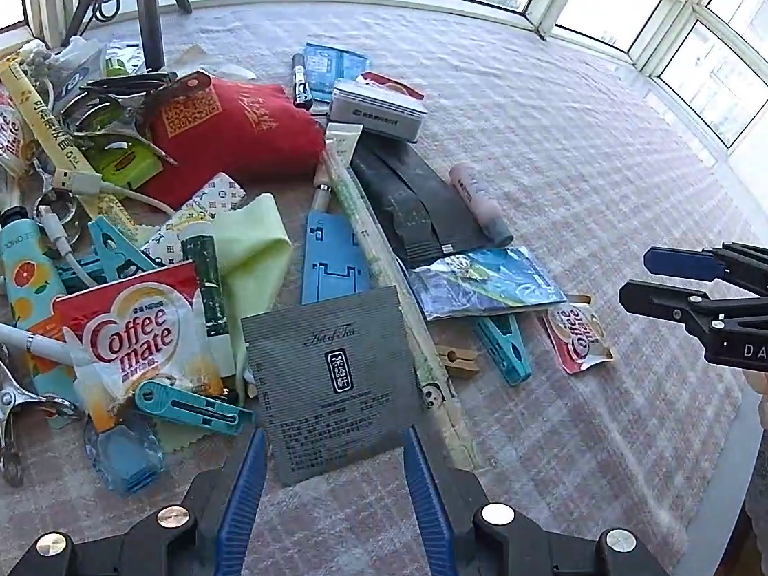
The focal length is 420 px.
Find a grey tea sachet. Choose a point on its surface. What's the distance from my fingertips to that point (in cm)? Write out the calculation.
Where the fingertips would meet: pixel (335, 434), depth ≈ 13.1 cm
Grey tea sachet: pixel (333, 380), depth ≈ 18.0 cm
Ahead = object depth - fingertip depth = 18.0 - 13.1 = 4.9 cm
Right of the fingertips ≈ -0.1 cm
Down from the fingertips ≈ -1.0 cm
Distance = √(ahead² + right² + down²) = √(4.9² + (-0.1)² + (-1.0)²) = 5.0 cm
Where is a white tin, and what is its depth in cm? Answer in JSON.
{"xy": [378, 109], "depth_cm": 26.3}
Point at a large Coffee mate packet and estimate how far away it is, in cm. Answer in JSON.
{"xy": [133, 332], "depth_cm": 16.1}
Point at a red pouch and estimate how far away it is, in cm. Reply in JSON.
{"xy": [233, 126], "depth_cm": 22.0}
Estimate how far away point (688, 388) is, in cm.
26.6
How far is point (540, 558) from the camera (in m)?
0.060
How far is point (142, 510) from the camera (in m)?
0.153
